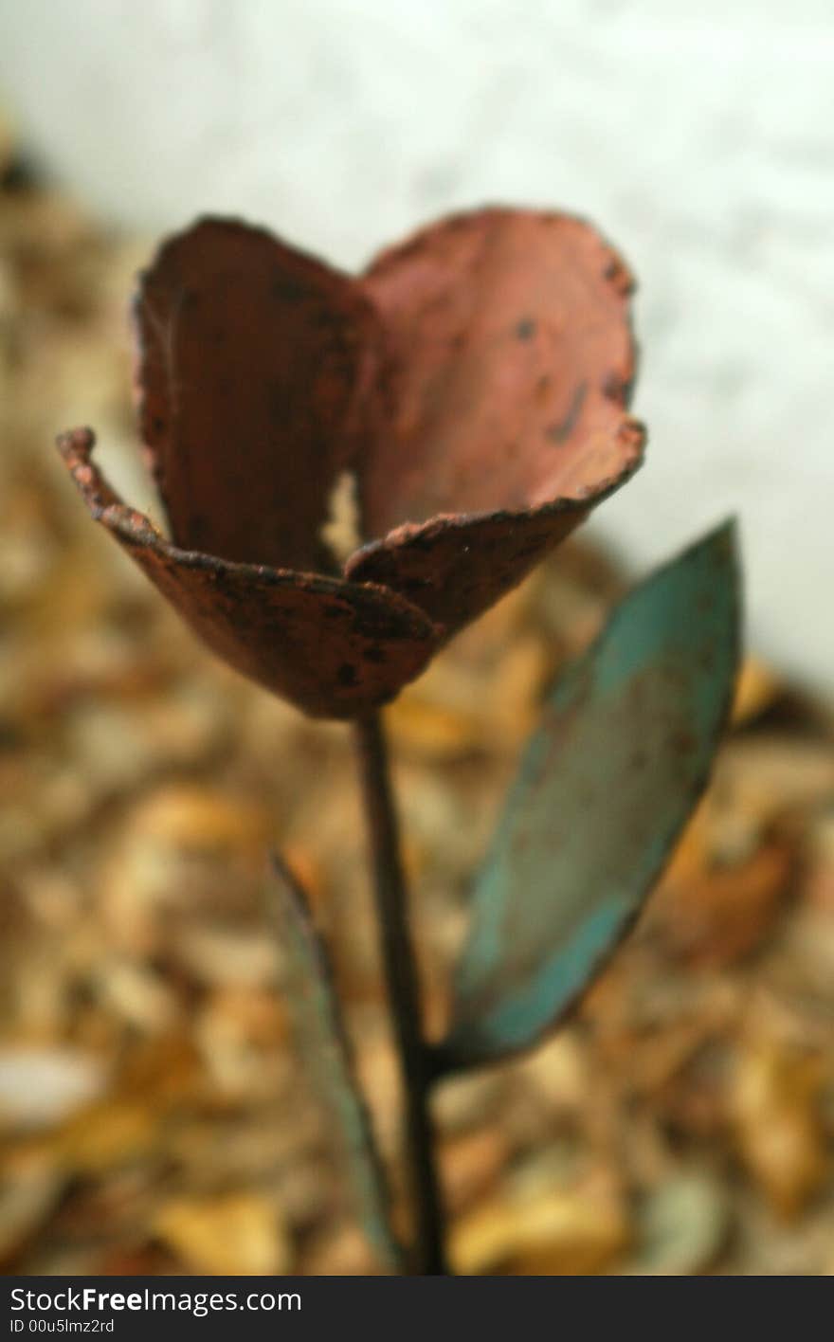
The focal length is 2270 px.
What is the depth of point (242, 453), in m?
0.401
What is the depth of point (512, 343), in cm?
40.2
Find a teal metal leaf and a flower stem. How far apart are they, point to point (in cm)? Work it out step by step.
Teal metal leaf: pixel (601, 804), depth ≈ 43.3 cm
Flower stem: pixel (400, 996), depth ≈ 44.4 cm
Offset across the image ≈ 5.4 cm
Depth offset = 44.4 − 43.3 = 1.1 cm
Distance = √(offset across the image² + depth offset²) = √(5.4² + 1.1²) = 5.5 cm
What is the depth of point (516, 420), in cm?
39.8
